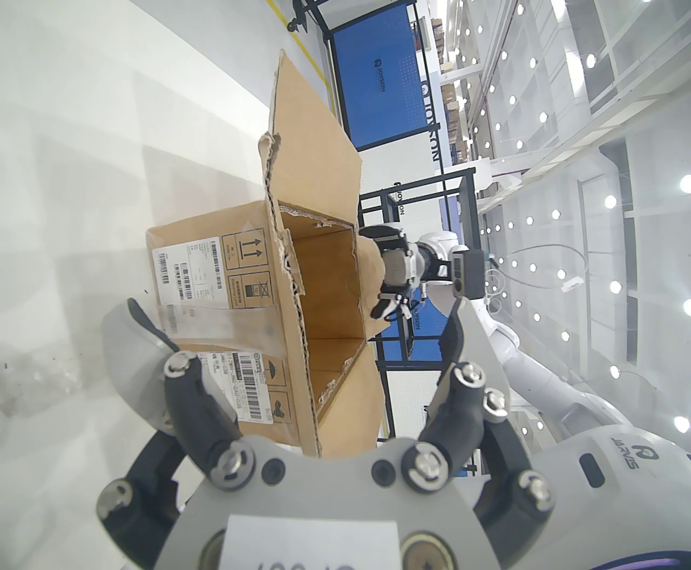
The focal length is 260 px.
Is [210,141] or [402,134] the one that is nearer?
[210,141]

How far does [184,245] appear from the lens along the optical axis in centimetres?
25.9

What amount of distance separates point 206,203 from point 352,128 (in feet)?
10.885

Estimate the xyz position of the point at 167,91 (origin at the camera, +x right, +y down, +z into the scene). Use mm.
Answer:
(-207, -252, 311)

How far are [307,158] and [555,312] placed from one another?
623.7 cm

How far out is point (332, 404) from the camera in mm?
302

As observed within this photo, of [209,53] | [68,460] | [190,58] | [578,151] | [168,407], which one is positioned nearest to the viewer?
[168,407]

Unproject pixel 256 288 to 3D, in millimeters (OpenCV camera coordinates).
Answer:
(-68, -1, 238)

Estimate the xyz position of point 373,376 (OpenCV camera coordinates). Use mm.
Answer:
(81, 161, 479)

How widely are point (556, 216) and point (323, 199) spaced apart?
19.382 feet

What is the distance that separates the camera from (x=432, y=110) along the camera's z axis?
8.936 ft

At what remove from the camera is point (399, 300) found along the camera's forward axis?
0.396 meters

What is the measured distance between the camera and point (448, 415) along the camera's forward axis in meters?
0.071

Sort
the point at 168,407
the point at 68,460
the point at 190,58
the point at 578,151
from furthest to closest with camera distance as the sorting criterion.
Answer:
the point at 578,151, the point at 190,58, the point at 68,460, the point at 168,407

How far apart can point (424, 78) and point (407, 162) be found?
905 mm

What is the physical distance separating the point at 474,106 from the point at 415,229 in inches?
145.07

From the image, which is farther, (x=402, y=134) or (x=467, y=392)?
(x=402, y=134)

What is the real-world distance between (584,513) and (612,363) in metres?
5.401

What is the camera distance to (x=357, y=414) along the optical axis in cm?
36.2

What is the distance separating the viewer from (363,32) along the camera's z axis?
2.855 m

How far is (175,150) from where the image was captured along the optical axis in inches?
12.56

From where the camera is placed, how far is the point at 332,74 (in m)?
3.092

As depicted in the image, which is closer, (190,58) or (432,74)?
(190,58)
